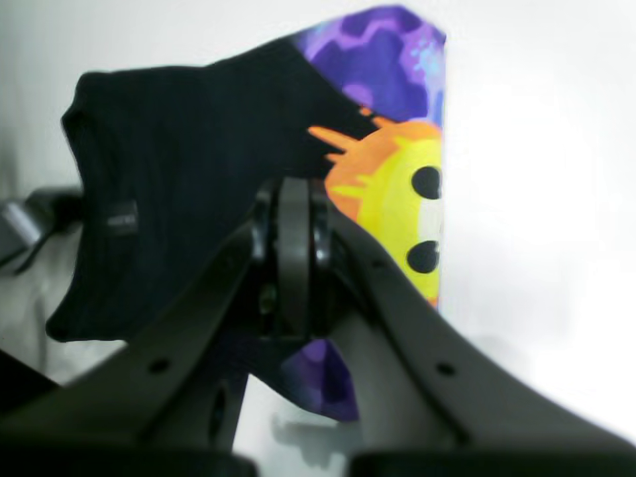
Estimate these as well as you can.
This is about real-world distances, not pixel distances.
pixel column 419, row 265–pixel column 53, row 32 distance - 0.430 meters
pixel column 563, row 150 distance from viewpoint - 0.166 meters
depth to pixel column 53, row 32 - 0.357 meters
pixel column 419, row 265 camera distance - 0.184 meters
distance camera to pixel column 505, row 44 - 0.178 meters
